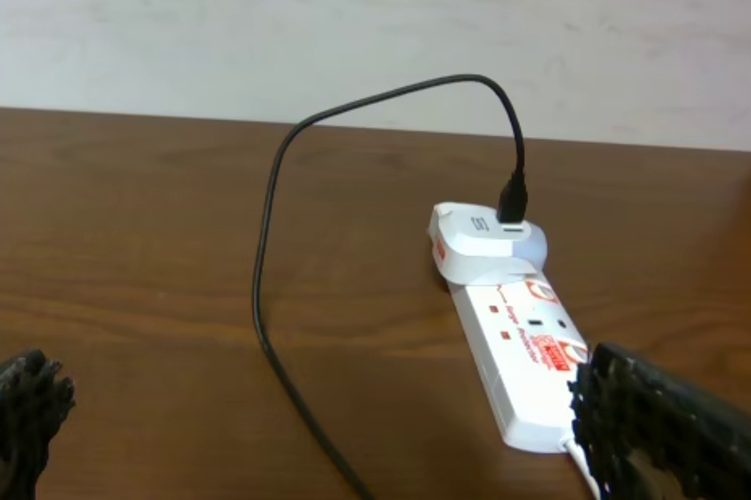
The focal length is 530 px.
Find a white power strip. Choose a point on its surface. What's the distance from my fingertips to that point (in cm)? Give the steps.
Where the fingertips would meet: pixel (308, 398), depth ≈ 9.5 cm
White power strip: pixel (528, 345), depth ≈ 29.9 cm
Forward = object depth - fingertip depth = 29.9 - 9.5 = 20.4 cm
Right of the fingertips ≈ 12.6 cm
Down from the fingertips ≈ 4.5 cm
Straight-line distance = √(forward² + right² + down²) = √(20.4² + 12.6² + 4.5²) = 24.4 cm
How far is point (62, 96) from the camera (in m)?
0.593
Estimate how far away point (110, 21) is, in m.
0.550
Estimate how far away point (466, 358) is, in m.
0.317
